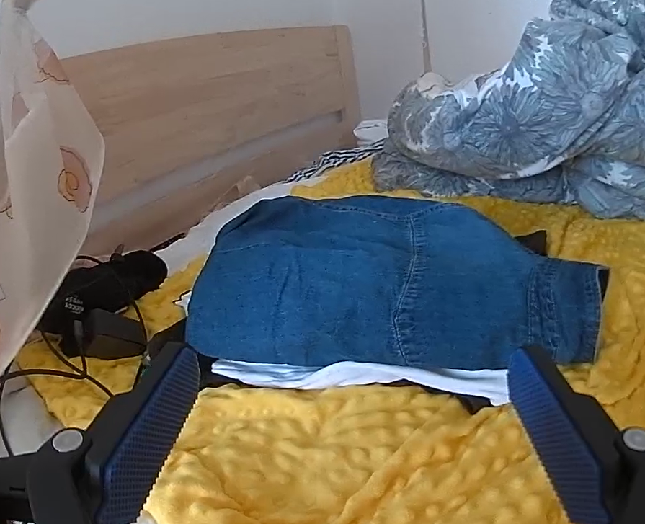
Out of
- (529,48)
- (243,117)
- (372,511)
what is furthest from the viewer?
(243,117)

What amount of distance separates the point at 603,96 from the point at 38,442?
0.698 meters

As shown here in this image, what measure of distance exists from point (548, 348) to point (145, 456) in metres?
0.308

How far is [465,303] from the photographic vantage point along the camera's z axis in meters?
0.332

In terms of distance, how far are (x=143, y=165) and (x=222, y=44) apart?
366 mm

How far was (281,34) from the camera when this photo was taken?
1.129 metres

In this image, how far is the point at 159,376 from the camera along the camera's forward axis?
0.096m

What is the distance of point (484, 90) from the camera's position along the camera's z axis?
46.6 cm

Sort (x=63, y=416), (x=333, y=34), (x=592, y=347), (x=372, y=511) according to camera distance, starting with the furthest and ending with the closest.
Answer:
(x=333, y=34)
(x=63, y=416)
(x=592, y=347)
(x=372, y=511)

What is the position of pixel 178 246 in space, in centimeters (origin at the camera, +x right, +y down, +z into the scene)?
(-25.3, -2.5, 74.8)

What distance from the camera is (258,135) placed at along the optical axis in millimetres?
1130

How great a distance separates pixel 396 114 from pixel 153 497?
0.747 meters

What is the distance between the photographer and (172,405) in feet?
0.323

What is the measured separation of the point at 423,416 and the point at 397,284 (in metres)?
0.109

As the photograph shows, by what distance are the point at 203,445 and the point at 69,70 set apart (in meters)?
0.713

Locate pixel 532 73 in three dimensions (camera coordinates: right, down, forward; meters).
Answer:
(0.239, -0.214, 0.432)

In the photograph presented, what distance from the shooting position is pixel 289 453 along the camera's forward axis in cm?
30.5

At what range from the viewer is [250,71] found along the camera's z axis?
1063 mm

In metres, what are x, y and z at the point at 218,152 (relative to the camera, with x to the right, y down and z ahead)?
(-0.255, -0.262, 1.032)

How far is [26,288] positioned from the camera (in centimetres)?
36.8

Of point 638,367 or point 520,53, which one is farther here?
point 520,53

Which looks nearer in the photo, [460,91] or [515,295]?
[515,295]

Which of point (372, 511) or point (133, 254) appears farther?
point (133, 254)
